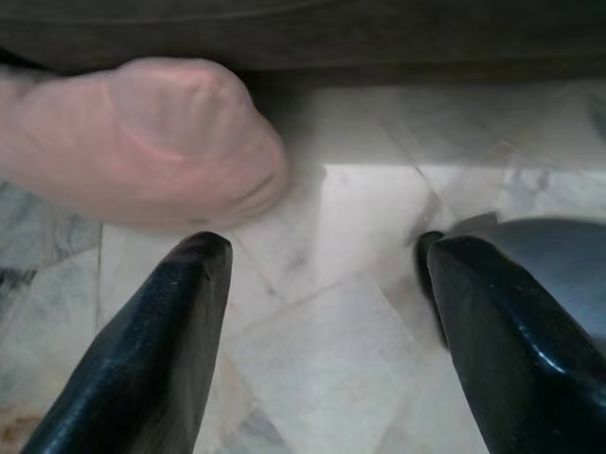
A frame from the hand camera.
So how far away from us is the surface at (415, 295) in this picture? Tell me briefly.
The distance between the lens and the surface at (415, 295) is 594 millimeters.
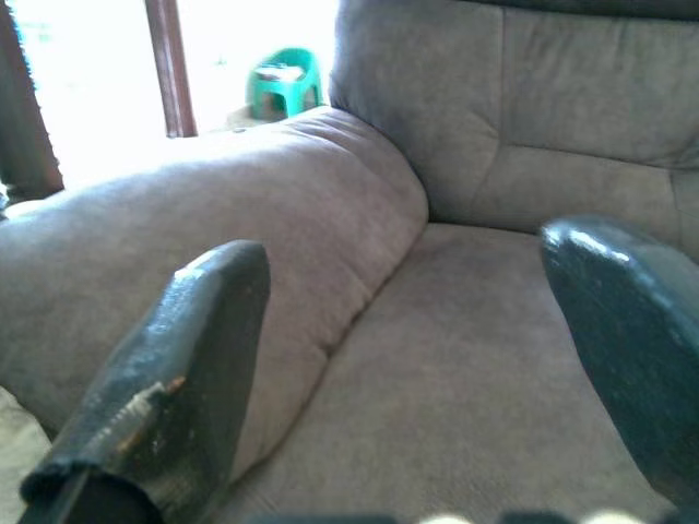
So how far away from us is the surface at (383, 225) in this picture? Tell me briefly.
The distance between the lens and the surface at (383, 225) is 512 millimeters.
